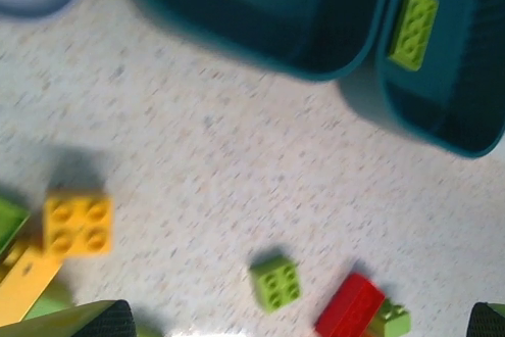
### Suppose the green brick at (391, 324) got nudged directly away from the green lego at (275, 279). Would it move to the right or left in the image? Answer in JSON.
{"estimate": "right"}

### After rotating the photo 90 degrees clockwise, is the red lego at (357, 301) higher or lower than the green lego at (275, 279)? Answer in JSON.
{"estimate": "lower"}

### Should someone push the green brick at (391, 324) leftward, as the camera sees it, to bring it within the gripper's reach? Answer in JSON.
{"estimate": "yes"}

